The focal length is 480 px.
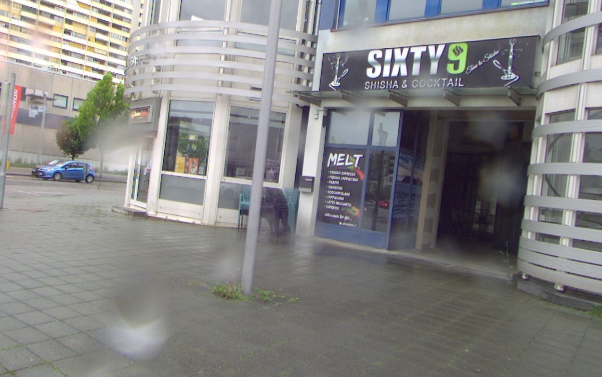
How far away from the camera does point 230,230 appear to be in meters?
12.3

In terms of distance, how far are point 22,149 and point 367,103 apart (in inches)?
2045

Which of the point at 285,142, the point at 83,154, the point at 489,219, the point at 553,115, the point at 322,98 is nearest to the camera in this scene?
the point at 553,115

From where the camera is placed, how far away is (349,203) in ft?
37.5

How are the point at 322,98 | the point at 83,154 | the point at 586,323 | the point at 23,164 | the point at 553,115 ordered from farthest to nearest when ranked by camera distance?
the point at 83,154
the point at 23,164
the point at 322,98
the point at 553,115
the point at 586,323

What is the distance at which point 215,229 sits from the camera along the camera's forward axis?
39.5 feet

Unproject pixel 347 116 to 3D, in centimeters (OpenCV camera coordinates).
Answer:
(110, -166, 1159)

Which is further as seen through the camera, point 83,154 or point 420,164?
point 83,154

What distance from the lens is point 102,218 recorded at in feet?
38.6

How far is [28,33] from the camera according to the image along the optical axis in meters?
7.10

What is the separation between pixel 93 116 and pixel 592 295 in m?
41.3

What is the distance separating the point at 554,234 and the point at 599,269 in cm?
71

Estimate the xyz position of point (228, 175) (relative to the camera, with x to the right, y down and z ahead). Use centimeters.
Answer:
(-191, -32, 1232)

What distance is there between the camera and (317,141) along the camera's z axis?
38.7ft

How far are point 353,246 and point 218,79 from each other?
5133 mm

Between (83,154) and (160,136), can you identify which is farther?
(83,154)

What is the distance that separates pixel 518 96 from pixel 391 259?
3676mm

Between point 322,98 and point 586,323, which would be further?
point 322,98

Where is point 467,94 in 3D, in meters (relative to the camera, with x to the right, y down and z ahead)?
(3.29, -1.81, 9.97)

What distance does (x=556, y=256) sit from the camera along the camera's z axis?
24.0 ft

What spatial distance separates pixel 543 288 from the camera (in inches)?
297

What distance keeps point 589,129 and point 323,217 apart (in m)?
5.99

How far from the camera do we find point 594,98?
23.4ft
